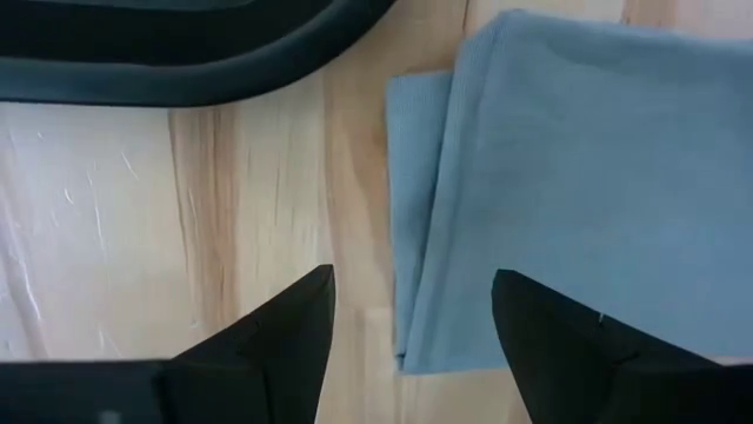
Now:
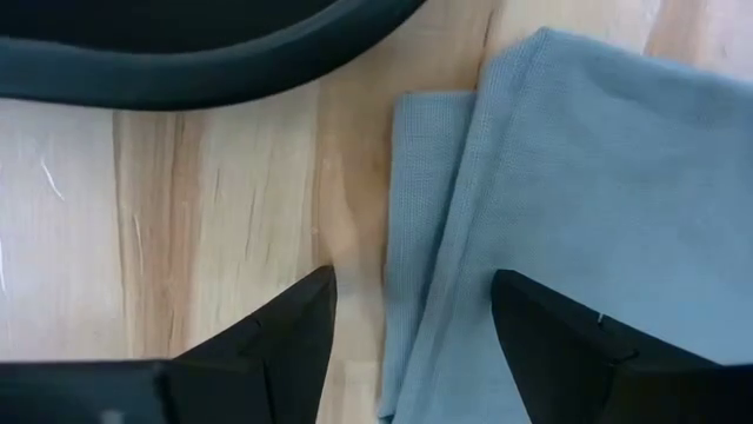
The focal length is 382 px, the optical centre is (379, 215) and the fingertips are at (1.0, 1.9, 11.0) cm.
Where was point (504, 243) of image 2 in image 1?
[490, 203]
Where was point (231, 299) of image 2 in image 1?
[266, 257]
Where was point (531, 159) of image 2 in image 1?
[507, 128]
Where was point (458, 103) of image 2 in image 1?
[441, 81]
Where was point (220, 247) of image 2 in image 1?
[255, 214]
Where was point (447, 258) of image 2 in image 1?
[440, 216]
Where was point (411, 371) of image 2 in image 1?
[416, 318]
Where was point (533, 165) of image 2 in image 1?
[509, 134]
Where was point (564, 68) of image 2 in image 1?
[526, 45]
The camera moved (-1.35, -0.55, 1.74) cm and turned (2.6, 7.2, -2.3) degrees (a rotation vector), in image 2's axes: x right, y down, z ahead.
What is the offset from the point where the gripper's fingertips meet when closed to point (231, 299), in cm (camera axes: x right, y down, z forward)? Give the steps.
Same point in image 1: (266, 257)
Lens distortion: small
With the camera's turn undone = (266, 257) rotated by (-2.6, -7.2, 2.3) degrees = (209, 271)
Disparity in y = 271 - 299 = -28 px
Pixels from centre = 271 - 215 = 56 px
Depth = (focal length * move down - pixels from centre * move ahead) / disparity = (382 * (-0.55) - 56 * 1.74) / (-28) = (-210.1 - 97.44) / (-28) = -307.54 / (-28) = 11.0 cm
Right of the camera = (x - centre x) * depth / focal length = (231 - 379) * 11.0 / 382 = -4.3 cm
Down from the camera = (y - centre y) * depth / focal length = (299 - 215) * 11.0 / 382 = 2.4 cm
Offset = (right, down, depth) - fingertips = (-4.3, 2.4, 11.0) - (1.0, 1.9, 11.0) = (-5.3, 0.5, 0.0) cm
Is that point where the fingertips would close? no
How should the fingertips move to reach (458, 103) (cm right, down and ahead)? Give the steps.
Same point in image 1: (441, 81)
Lens distortion: small
With the camera's turn undone = (441, 81) rotated by (-2.6, -7.2, 2.3) degrees = (397, 103)
Disparity in x = 397 - 458 = -61 px
Pixels from centre = 397 - 379 = 18 px
Depth = (focal length * move right - pixels from centre * move ahead) / disparity = (382 * (-1.35) - 18 * 1.74) / (-61) = (-515.7 - 31.32) / (-61) = -547.02 / (-61) = 9.0 cm
Right of the camera = (x - centre x) * depth / focal length = (458 - 379) * 9.0 / 382 = 1.9 cm
Down from the camera = (y - centre y) * depth / focal length = (103 - 215) * 9.0 / 382 = -2.6 cm
Offset = (right, down, depth) - fingertips = (1.9, -2.6, 9.0) - (1.0, 1.9, 11.0) = (0.9, -4.5, -2.0) cm
Is that point where the fingertips would close? no
